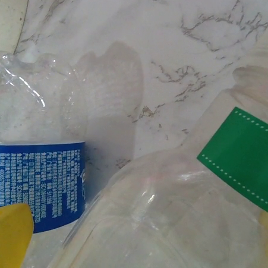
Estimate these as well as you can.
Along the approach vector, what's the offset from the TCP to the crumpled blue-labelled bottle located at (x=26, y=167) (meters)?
Something like 0.02 meters.

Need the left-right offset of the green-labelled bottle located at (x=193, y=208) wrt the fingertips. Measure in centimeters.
2 centimeters to the right, more or less.

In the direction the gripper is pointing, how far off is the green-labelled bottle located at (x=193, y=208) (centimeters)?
1 centimeter along the approach axis.

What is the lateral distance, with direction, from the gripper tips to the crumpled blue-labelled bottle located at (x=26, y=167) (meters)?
It's 0.06 meters to the left.

